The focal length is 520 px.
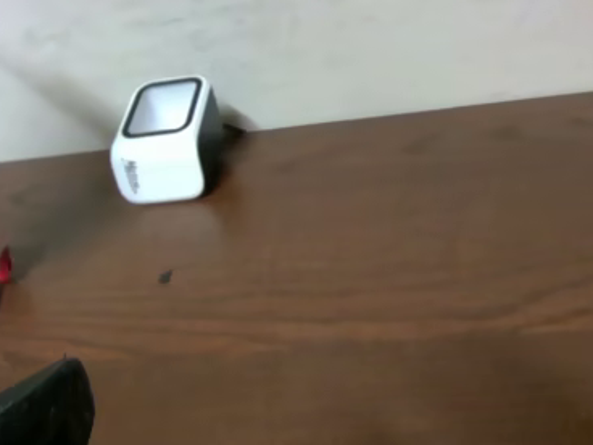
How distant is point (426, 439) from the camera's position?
0.258m

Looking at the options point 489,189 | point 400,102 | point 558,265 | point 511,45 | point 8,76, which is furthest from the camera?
point 8,76

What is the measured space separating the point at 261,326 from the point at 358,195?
16.5 centimetres

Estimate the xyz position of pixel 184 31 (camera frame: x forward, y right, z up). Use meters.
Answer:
(0.583, -0.122, 0.210)

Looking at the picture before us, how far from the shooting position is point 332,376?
30.5 cm

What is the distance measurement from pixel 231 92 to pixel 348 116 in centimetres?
14.0

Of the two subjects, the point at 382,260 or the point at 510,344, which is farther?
the point at 382,260

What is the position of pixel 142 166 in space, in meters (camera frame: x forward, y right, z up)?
(0.507, -0.143, 0.053)

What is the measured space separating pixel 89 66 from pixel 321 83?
10.64 inches

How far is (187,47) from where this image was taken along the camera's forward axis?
59.2cm

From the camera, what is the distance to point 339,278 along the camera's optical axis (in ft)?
1.234

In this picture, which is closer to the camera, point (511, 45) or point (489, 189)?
point (489, 189)

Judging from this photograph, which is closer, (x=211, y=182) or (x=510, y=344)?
(x=510, y=344)

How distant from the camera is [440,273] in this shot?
0.357 meters

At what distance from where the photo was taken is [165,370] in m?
0.339

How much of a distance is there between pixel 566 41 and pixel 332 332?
416mm

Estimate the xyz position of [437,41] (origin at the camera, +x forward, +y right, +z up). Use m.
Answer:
(0.544, 0.151, 0.194)

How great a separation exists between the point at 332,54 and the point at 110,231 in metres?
0.295

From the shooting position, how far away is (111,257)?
0.465 metres

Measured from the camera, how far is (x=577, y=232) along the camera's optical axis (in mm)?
359

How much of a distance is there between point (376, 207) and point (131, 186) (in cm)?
24.0

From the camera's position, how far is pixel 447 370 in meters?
0.289

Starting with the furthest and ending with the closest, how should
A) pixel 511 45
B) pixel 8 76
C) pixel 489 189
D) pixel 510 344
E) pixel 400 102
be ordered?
pixel 8 76 > pixel 400 102 > pixel 511 45 > pixel 489 189 > pixel 510 344
